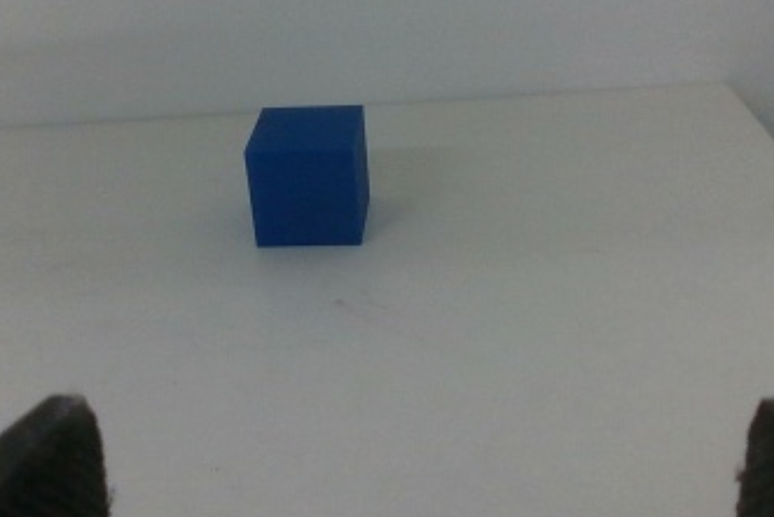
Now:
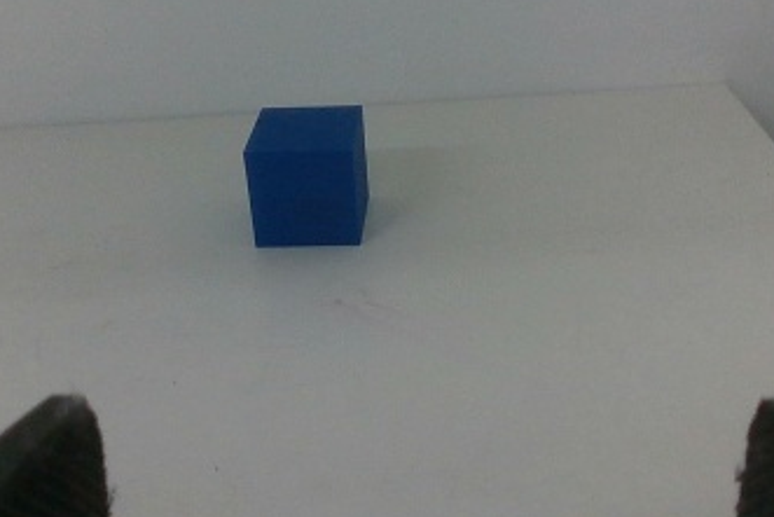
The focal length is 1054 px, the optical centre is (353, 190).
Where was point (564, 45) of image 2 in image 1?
[566, 44]
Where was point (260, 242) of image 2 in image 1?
[261, 242]
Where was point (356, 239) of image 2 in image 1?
[357, 239]
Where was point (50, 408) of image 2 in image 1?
on the gripper
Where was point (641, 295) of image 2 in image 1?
[643, 295]
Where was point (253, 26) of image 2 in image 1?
[254, 26]
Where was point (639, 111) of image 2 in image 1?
[641, 110]
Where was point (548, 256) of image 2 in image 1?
[549, 256]
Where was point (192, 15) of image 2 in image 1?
[193, 14]
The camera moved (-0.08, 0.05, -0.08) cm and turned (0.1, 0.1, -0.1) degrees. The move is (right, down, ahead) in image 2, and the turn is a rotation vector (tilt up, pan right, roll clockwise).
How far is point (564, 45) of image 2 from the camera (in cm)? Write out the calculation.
In image 1: (566, 44)
Lens distortion: small
With the camera's turn undone = (566, 44) rotated by (-0.1, -0.1, 0.1) degrees = (564, 46)
Shift in y = 46 - 45 = 1 px, too small to triangulate
Depth by eye ≈ 64.3 cm
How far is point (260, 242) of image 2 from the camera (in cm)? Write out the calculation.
In image 1: (261, 242)
Lens distortion: small
With the camera's turn undone = (261, 242) rotated by (-0.1, -0.1, 0.1) degrees = (259, 244)
Shift in y = 244 - 242 = 2 px, too small to triangulate
Depth by eye ≈ 50.0 cm
